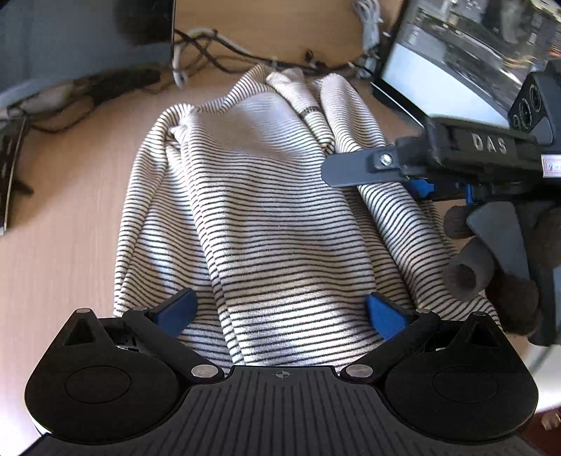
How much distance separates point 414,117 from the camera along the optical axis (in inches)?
13.84

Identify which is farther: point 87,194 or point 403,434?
point 87,194

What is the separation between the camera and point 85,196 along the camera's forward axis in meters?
0.176

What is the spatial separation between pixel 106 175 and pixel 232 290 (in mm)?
169

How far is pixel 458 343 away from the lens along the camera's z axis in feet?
0.206

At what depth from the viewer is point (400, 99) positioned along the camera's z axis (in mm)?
365

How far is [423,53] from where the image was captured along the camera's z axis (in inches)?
11.84

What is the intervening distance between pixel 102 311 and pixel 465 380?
182 mm

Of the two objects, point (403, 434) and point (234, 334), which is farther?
point (234, 334)

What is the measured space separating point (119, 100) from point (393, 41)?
442mm

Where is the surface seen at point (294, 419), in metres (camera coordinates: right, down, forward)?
(0.002, 0.039, 0.044)

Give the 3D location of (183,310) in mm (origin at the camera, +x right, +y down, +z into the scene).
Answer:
(-48, 38, 114)

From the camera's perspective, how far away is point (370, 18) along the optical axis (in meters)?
0.328

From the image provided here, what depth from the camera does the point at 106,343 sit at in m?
0.061

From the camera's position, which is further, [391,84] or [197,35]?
[391,84]

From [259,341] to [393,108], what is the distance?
0.425 meters

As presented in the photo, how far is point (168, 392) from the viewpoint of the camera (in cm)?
4.8

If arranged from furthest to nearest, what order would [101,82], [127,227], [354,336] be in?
[101,82] → [127,227] → [354,336]

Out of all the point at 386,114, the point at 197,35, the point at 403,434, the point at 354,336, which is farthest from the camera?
the point at 386,114

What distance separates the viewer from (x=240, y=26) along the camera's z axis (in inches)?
12.50

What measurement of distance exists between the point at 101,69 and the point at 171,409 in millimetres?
228

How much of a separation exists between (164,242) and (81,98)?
1.023 feet

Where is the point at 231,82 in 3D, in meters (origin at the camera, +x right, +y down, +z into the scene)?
(-0.078, -0.218, 0.336)
